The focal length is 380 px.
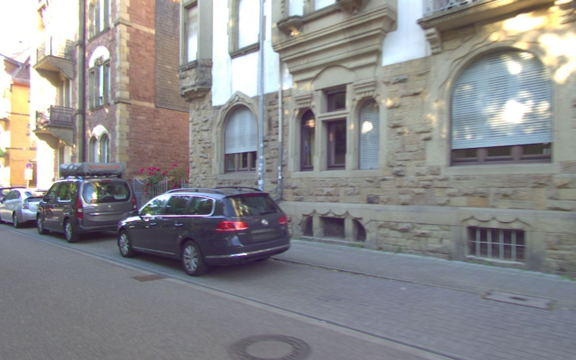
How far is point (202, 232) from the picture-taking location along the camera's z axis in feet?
21.4

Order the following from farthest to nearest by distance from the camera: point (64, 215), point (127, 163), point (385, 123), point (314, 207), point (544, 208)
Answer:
point (127, 163) > point (64, 215) > point (314, 207) > point (385, 123) > point (544, 208)

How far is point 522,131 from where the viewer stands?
22.1 ft

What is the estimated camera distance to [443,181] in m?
7.53

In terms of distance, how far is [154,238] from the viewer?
24.9 ft

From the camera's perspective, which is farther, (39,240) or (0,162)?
(0,162)

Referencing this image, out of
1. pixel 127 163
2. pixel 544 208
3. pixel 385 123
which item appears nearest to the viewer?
pixel 544 208

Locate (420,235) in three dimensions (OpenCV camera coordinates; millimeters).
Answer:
(2698, 1110, 7722)

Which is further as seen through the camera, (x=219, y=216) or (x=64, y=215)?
(x=64, y=215)

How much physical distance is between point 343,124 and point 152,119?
12.4 metres

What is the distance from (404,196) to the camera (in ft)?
26.4

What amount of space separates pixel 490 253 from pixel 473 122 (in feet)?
8.05

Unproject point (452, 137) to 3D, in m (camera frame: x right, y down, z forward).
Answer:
(3.30, -0.82, 7.60)

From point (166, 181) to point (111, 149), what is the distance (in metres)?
4.91

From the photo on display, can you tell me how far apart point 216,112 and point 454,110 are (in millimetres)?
7715

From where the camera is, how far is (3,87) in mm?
38791

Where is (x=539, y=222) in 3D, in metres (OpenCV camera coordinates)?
(4.23, 0.69, 6.29)

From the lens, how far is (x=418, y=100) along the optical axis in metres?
7.91

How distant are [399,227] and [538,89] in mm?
3561

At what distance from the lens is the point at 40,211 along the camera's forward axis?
12.8 m

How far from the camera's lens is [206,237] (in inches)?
256

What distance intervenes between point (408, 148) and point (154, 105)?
14.6 m

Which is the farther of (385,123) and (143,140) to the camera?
(143,140)
